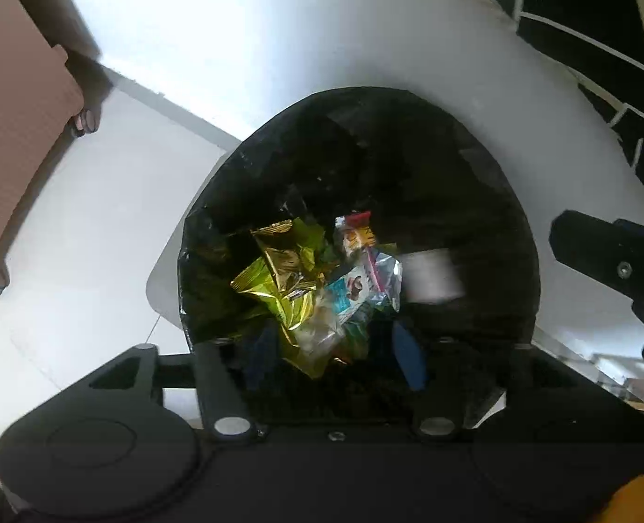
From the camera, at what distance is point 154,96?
565mm

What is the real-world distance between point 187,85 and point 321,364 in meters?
0.455

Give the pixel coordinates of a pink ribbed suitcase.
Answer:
(8, 134)

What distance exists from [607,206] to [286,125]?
30.0cm

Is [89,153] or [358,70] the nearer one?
[358,70]

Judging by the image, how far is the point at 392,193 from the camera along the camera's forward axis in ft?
1.254

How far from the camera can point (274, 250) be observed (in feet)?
1.075

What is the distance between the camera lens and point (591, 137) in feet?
0.639

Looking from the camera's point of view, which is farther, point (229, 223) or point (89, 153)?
point (89, 153)

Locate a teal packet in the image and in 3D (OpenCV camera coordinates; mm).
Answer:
[349, 292], at (29, 34, 382)

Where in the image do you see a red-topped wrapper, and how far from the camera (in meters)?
[356,232], 0.410 meters

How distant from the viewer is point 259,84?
384 millimetres

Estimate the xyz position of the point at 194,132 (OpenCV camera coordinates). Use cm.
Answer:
(-25.7, -25.4, 63.1)

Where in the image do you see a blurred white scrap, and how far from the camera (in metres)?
[433,274], 0.374 metres

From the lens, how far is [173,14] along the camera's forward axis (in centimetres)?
31.5

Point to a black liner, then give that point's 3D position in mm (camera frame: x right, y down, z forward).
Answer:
[433,157], at (104, -97, 306)

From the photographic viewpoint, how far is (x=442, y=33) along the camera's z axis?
0.199 m

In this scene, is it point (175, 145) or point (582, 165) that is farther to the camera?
point (175, 145)

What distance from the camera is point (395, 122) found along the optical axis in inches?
11.39

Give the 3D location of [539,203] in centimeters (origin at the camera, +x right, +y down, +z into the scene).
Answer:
(22.4, -5.7, 30.6)

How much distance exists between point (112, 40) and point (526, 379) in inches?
27.49

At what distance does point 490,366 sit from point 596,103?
186 millimetres
